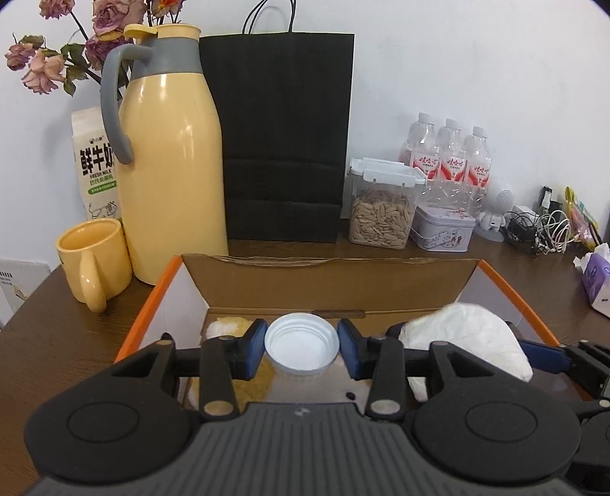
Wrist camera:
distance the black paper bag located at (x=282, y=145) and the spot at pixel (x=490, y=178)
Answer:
44.5 cm
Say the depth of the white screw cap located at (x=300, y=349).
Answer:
13.0 cm
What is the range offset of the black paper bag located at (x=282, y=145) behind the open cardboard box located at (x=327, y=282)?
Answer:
11.2 cm
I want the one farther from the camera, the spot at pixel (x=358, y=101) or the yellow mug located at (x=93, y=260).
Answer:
the spot at pixel (x=358, y=101)
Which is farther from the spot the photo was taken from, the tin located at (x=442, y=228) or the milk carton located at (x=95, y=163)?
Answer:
the tin
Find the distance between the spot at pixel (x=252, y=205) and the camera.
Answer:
43.8 cm
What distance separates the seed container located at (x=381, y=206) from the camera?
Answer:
42.2 cm
